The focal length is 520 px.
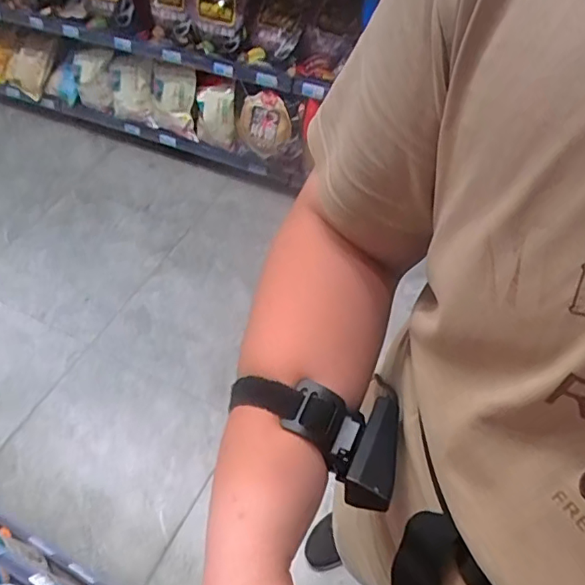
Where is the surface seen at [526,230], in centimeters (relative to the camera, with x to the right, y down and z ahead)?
(9.8, -2.6, 21.9)

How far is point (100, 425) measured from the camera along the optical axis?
160.6 cm

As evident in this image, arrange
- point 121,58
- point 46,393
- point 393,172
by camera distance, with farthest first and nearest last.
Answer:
1. point 121,58
2. point 46,393
3. point 393,172

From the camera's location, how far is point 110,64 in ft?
6.559

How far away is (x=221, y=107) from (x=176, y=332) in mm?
797

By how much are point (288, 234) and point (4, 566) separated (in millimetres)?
914

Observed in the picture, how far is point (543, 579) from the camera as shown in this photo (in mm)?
247

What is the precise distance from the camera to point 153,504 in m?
1.468

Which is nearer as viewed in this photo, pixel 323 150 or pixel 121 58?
pixel 323 150

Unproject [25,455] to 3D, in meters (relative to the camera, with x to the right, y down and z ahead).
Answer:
(-0.791, 0.482, 1.552)

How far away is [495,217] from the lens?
0.759 feet

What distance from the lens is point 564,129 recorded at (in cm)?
19.8

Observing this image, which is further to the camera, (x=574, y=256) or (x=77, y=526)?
(x=77, y=526)

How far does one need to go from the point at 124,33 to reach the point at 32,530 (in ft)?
5.025

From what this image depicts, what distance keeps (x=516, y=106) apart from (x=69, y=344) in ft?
5.807

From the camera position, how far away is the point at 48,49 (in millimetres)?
2423

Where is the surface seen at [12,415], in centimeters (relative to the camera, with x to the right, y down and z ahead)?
(-89.7, 39.4, 168.1)

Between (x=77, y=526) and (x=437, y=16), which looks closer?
(x=437, y=16)

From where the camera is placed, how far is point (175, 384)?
5.493 feet

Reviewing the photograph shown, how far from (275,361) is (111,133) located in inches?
93.00

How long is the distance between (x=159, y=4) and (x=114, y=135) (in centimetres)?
87.8

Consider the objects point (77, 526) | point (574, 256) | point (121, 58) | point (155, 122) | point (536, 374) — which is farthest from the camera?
point (155, 122)

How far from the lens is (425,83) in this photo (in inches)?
10.27
